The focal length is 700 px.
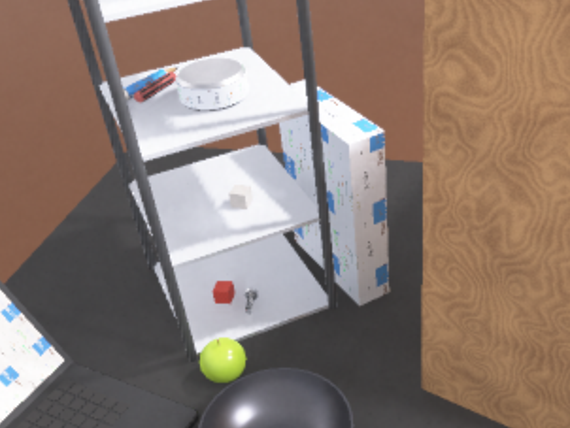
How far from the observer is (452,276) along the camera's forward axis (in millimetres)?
740

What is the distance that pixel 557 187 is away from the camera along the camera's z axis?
1.991 ft

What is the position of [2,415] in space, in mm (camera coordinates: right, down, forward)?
(-353, 255, 891)

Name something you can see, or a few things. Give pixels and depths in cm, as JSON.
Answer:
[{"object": "box", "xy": [346, 193], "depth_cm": 91.7}, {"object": "can", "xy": [212, 83], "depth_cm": 84.3}]

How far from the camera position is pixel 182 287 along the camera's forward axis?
1.086 m

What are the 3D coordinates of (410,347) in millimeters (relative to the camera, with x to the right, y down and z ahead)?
(170, 182, 933)

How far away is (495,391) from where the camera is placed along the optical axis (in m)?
0.791

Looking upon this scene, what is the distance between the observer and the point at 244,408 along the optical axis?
33.77 inches

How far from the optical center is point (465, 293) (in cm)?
74.1

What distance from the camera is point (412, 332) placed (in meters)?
0.956

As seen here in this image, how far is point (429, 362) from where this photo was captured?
837 millimetres
